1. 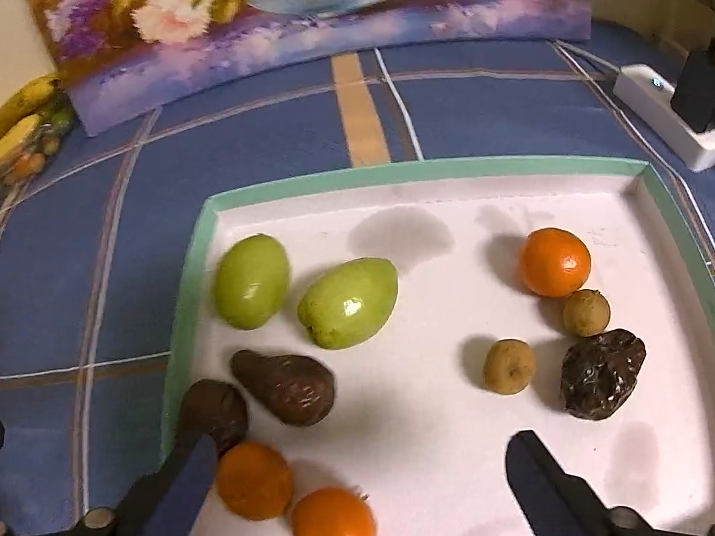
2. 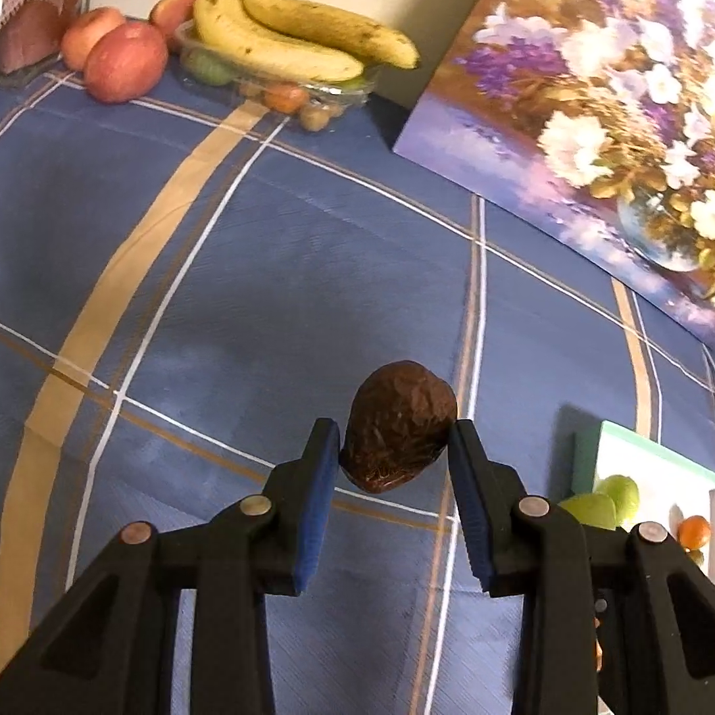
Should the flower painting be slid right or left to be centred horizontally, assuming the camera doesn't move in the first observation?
right

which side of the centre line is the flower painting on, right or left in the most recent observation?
right

